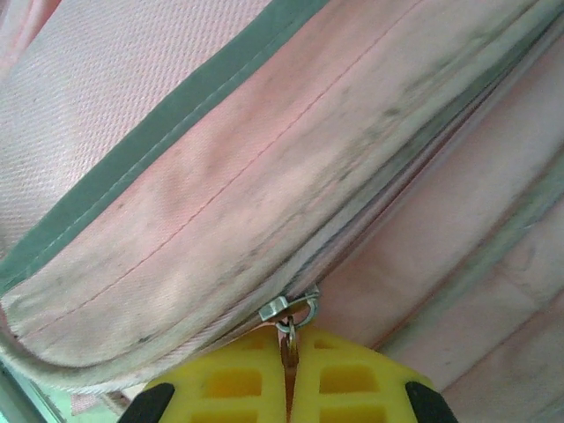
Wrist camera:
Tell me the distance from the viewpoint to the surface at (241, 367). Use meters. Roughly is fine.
Approximately 0.07 m.
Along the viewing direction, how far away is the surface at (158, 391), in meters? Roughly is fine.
It's 0.06 m away.
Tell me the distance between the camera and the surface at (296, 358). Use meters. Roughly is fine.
It's roughly 0.07 m from the lens.
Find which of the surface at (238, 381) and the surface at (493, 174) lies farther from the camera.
The surface at (493, 174), I'd say.
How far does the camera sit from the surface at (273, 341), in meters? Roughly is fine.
About 0.08 m.
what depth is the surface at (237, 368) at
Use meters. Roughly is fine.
0.07 m from the camera.
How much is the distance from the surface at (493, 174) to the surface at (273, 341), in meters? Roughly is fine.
About 0.11 m, straight-line.
